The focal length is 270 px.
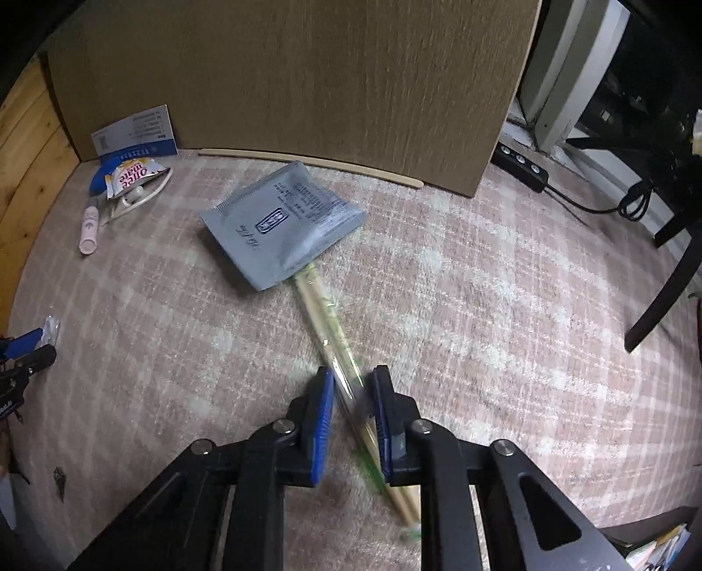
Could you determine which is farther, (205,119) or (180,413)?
(205,119)

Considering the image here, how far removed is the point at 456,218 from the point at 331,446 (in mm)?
151

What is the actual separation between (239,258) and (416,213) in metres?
0.107

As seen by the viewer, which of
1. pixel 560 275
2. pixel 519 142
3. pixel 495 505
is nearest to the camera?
pixel 495 505

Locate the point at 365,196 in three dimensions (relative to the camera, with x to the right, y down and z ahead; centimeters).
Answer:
(0.9, -6.8, 16.3)

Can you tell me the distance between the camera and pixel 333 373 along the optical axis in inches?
4.80

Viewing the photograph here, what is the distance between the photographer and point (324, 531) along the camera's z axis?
0.103 m

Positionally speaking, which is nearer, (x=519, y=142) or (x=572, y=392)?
(x=572, y=392)

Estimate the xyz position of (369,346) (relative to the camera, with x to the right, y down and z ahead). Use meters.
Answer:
(0.009, 0.022, 0.135)

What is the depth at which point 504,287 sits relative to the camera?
142mm

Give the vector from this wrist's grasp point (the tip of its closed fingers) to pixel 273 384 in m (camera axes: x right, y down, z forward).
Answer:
(-0.041, 0.005, 0.001)

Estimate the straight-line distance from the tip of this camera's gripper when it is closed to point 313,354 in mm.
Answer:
23

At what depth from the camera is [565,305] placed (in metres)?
0.137

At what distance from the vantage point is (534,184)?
156mm

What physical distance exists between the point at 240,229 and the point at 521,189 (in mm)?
201

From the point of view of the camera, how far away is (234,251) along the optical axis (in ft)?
0.418

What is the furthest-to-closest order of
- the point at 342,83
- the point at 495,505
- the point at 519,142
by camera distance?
the point at 519,142 → the point at 342,83 → the point at 495,505

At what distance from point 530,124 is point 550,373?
0.731 ft

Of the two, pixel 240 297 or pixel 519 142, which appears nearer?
pixel 240 297

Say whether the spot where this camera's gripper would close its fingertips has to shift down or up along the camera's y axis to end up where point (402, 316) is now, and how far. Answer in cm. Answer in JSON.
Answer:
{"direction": "up", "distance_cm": 2.9}

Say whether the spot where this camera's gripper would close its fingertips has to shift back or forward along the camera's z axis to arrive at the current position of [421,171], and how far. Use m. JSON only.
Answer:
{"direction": "forward", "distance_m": 0.025}

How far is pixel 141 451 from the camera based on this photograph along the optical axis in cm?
11.5

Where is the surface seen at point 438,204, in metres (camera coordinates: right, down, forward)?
(0.057, -0.064, 0.160)

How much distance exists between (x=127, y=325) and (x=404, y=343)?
18.6 centimetres

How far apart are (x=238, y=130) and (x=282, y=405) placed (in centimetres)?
19.3

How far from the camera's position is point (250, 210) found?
0.139 m

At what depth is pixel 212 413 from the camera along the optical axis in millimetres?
125
